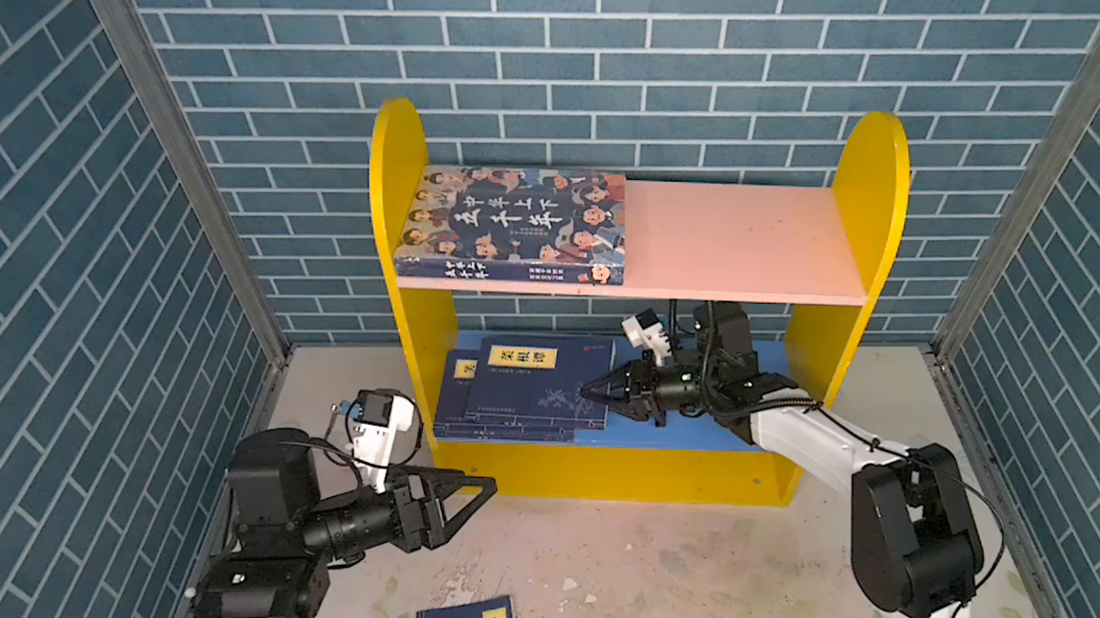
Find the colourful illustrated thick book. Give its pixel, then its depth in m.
(484, 224), 0.759 m
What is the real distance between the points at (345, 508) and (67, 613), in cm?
39.8
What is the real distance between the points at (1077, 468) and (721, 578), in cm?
50.0
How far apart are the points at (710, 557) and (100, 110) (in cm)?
95.4
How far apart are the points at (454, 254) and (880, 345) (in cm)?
86.6
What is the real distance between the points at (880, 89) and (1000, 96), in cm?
16.7
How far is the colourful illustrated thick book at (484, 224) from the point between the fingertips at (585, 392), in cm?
26.7
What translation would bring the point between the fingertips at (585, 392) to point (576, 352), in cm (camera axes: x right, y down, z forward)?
-1.2, -5.5, 2.5
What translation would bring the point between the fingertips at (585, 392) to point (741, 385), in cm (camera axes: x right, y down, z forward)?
17.7, -0.5, -13.3
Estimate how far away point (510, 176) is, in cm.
81.3
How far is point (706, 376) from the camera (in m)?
0.82
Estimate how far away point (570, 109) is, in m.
0.95
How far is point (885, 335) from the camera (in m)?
1.28
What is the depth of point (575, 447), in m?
0.93
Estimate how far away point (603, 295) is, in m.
0.74
